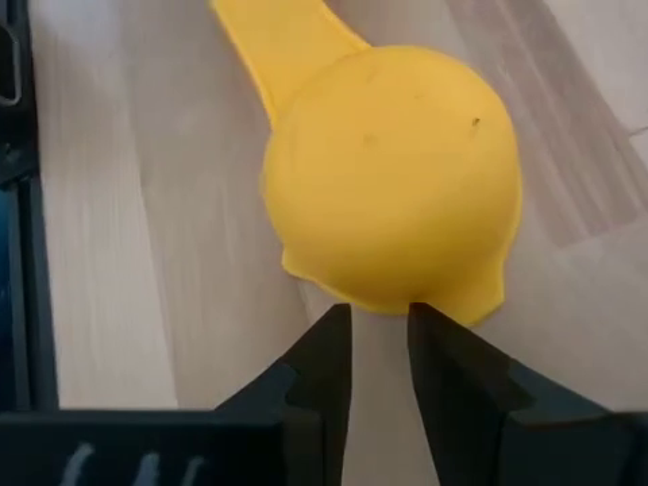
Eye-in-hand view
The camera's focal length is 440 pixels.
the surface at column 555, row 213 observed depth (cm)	11.3
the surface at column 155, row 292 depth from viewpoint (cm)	15.2
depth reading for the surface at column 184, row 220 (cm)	15.5
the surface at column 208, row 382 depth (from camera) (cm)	13.6
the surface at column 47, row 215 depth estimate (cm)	18.0
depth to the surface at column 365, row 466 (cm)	11.4
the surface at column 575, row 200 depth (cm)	11.2
